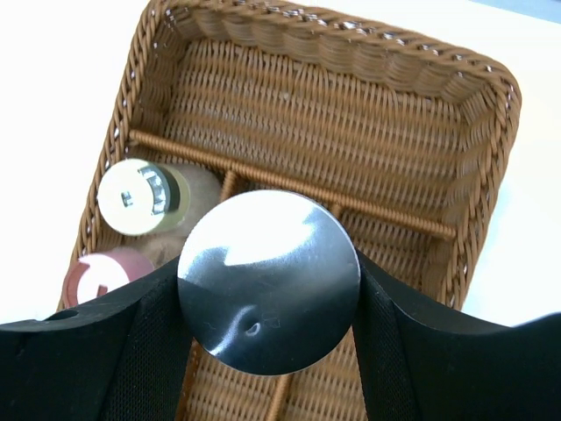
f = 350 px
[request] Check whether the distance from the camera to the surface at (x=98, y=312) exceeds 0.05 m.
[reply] yes
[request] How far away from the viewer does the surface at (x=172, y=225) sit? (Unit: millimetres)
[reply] 230 mm
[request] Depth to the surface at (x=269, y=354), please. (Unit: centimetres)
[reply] 10.6 cm
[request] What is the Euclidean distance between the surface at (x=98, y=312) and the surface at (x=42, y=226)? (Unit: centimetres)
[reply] 33.4 cm
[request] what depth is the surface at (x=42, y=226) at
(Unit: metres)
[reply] 0.341 m
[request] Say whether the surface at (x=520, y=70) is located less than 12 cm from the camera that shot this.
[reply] no
